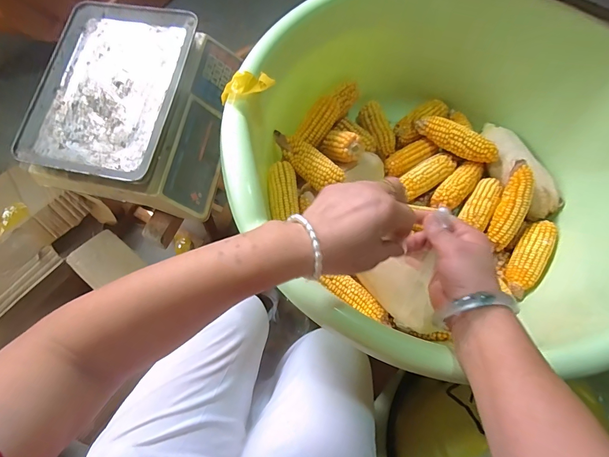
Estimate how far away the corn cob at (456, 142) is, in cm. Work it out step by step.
Edges: (416, 120), (498, 159)
True size: about 15.3 cm
Size in pixels = sqrt((498 - 416)^2 + (159 - 120)^2) = 91 px
Focal length: about 350 px
Depth = focal length * true size / size in pixels = 350 * 15.3 / 91 = 58.8 cm
